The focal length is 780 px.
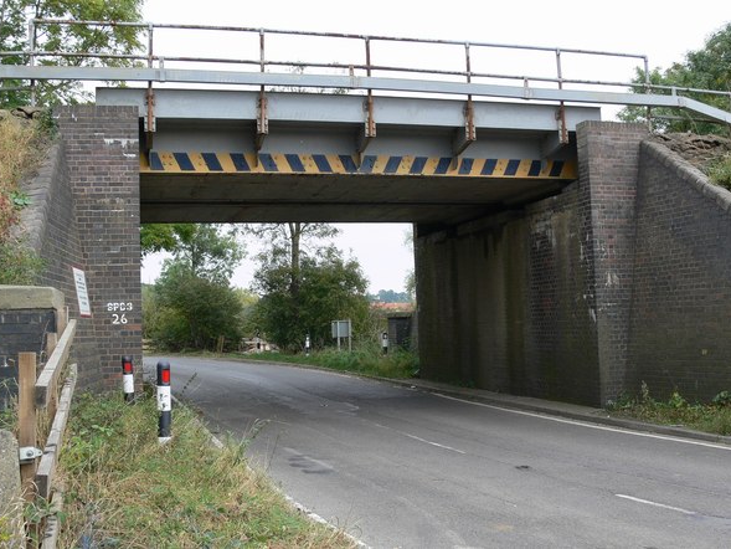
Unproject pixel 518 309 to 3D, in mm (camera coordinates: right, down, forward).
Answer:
(3618, 839, 18548)

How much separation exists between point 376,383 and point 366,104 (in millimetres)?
12143

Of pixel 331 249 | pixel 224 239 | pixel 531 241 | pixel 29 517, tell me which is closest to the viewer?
pixel 29 517

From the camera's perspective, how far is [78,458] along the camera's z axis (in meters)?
6.03

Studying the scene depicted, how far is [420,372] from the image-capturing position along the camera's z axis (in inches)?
956

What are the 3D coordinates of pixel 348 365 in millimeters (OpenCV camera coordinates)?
(-687, 3604, 30855)

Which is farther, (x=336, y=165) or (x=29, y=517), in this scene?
(x=336, y=165)

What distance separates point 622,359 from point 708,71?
16526 millimetres

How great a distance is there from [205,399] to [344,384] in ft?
19.1

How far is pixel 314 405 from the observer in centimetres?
1816

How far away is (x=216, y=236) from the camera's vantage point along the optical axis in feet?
248

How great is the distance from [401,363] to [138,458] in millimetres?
20210

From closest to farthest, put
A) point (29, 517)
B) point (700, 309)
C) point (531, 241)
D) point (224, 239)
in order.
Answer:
point (29, 517) < point (700, 309) < point (531, 241) < point (224, 239)

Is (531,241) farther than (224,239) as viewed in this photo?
No

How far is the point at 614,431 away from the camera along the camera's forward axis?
13.3 metres

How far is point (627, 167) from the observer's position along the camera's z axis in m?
16.3

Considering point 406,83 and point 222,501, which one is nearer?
point 222,501

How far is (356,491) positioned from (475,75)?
374 inches

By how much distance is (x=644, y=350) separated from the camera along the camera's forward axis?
15.3 metres

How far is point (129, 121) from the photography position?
46.0 ft

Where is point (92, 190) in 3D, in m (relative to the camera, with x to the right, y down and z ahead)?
(-4.84, -1.49, 13.81)

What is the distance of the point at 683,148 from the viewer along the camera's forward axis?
16512mm

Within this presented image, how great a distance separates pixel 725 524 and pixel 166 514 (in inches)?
192
